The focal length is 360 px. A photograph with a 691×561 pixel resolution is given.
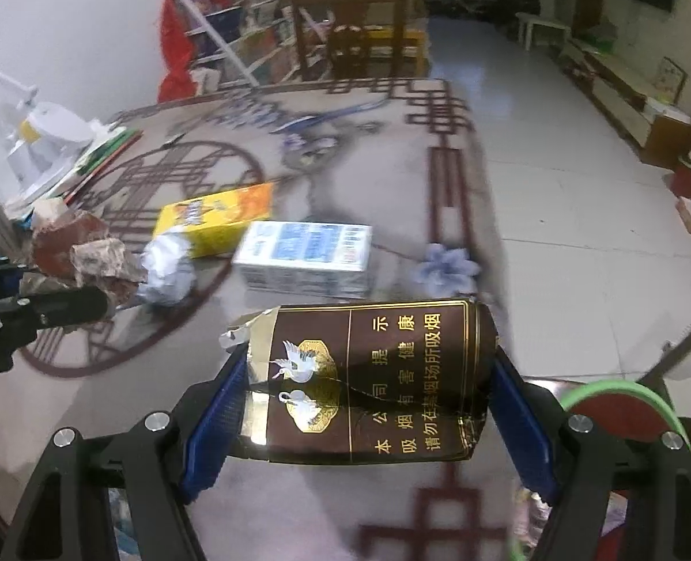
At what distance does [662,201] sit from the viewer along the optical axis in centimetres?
138.6

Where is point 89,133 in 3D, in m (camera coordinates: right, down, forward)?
(-0.537, -0.291, 0.545)

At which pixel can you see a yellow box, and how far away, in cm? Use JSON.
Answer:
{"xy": [218, 219], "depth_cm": 33.5}

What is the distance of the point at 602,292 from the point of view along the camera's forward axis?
1115 mm

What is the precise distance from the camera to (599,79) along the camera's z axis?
6.603ft

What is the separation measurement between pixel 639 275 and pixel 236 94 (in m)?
1.612

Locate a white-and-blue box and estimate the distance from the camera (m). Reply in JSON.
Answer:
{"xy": [310, 253], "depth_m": 0.288}

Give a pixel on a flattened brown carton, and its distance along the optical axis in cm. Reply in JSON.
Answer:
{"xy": [368, 386], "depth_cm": 10.1}

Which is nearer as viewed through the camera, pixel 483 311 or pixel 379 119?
pixel 483 311

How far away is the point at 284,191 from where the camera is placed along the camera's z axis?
0.412 meters

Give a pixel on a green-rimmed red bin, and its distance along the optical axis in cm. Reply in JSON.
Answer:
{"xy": [627, 414], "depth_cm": 28.4}

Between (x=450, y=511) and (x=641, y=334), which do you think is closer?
(x=450, y=511)

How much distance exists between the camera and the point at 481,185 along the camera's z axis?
0.391m

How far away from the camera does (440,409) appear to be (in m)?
0.099

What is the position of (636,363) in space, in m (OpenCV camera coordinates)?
(1.012, 0.314, 0.911)

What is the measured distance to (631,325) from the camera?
1003 millimetres

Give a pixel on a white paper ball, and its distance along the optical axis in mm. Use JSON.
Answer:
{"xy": [169, 270], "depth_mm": 283}

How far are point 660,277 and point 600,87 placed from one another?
6.333 ft

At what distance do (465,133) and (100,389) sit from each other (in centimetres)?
55.3

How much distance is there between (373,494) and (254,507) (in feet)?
0.268

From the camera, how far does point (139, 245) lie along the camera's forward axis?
38.4 cm

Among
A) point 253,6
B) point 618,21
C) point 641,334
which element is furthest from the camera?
point 618,21
